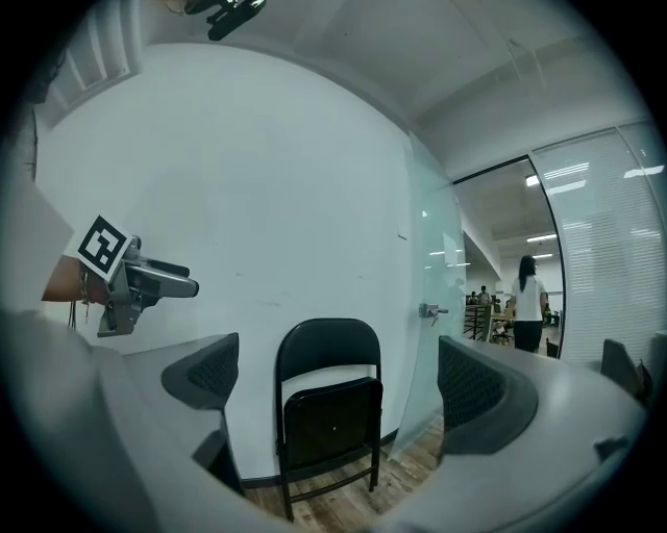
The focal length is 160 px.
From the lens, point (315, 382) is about 1.7 feet away.
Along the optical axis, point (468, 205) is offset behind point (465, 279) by 3.8 feet.
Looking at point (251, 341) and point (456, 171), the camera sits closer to point (251, 341).
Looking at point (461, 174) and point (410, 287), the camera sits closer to point (410, 287).
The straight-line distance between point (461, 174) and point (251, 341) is 7.3 feet.
